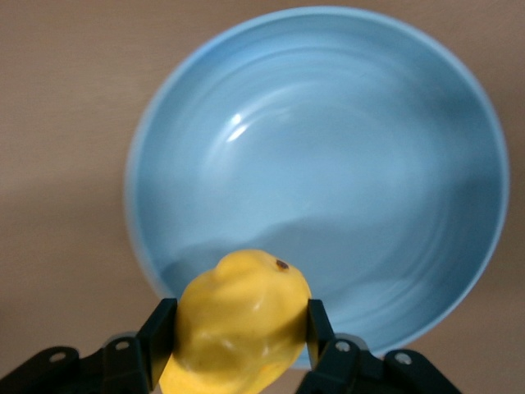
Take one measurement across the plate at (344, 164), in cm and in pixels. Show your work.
Physical size ≈ 19.5 cm
Edges: (142, 121), (504, 218)
Size in the image = √((504 - 142)² + (218 - 121)²) = 375 px
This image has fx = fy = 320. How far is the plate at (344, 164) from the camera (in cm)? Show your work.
Distance = focal length · physical size / size in the image = 320 · 19.5 / 375 = 16.6 cm
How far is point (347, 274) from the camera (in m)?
0.198
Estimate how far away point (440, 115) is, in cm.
16.4
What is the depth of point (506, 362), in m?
0.218
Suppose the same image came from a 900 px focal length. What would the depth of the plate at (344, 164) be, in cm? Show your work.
Distance = focal length · physical size / size in the image = 900 · 19.5 / 375 = 46.8 cm
